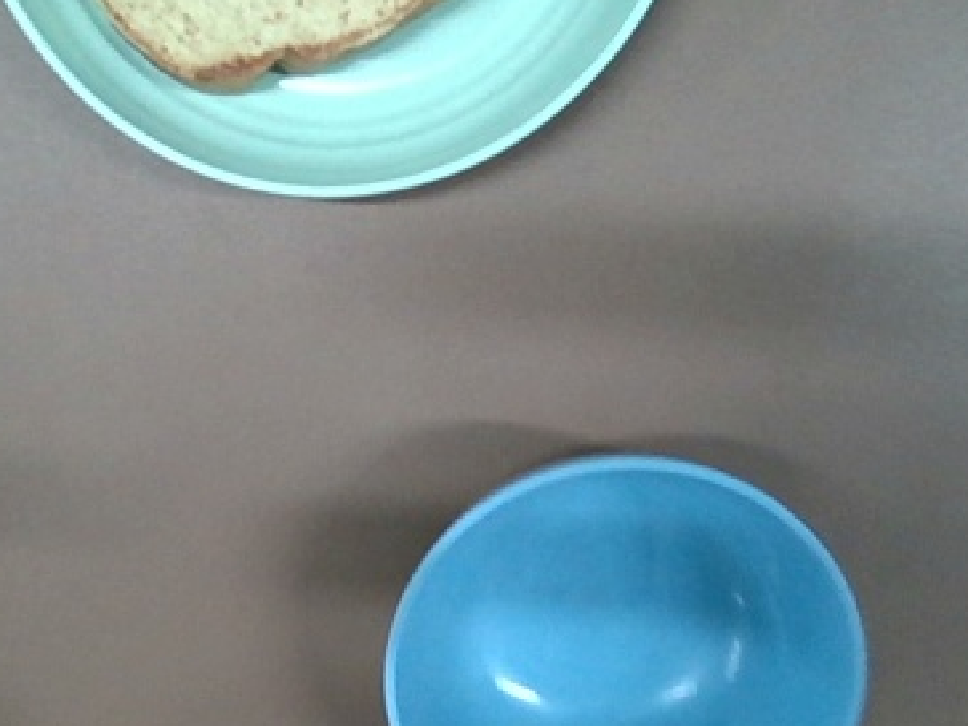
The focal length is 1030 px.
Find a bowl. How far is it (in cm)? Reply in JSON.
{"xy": [626, 623], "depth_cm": 34.0}
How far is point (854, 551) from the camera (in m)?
0.34
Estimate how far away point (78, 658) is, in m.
0.36
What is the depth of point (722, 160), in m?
0.31
